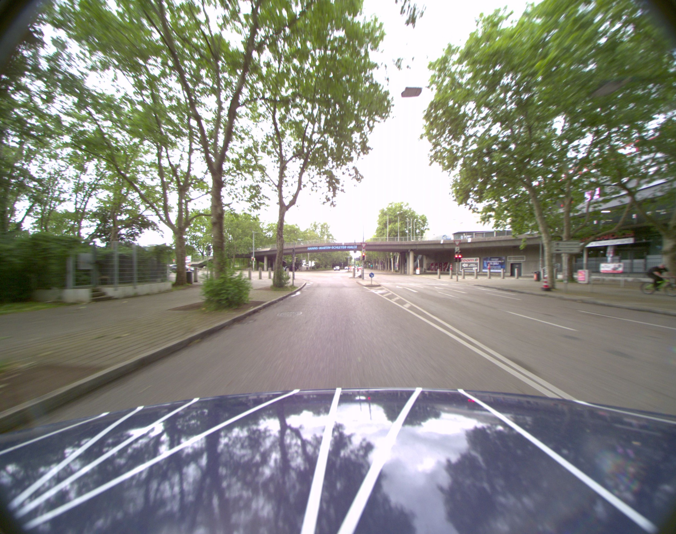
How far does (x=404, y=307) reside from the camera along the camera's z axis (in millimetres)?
10166

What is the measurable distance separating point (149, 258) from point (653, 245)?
146 ft

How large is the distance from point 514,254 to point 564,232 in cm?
1649

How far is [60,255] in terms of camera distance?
9272mm

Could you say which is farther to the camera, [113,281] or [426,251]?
[426,251]

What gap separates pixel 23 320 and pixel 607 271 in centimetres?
4108

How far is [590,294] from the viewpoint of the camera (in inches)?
568

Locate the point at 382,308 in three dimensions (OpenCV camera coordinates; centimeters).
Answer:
(178, 161, 982)

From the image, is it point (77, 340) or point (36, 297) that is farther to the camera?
point (36, 297)

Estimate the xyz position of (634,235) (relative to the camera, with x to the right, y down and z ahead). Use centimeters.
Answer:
(2926, -335, 2354)

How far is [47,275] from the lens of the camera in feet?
32.7

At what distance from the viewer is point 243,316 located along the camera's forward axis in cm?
828

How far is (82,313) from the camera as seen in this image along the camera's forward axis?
27.9ft

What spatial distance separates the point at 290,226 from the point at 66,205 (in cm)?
4711

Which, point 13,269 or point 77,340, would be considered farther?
point 13,269

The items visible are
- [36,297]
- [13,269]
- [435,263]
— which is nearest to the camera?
[13,269]

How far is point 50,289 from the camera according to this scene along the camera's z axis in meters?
9.70

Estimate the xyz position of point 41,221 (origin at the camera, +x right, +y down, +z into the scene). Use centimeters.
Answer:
(-4158, -674, 3313)

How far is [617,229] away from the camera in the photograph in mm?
20525

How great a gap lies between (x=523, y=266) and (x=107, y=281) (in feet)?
157

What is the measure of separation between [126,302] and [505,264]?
47349mm

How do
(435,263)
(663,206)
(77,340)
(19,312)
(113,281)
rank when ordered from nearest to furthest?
(77,340) < (19,312) < (113,281) < (663,206) < (435,263)

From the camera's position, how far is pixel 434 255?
6043cm
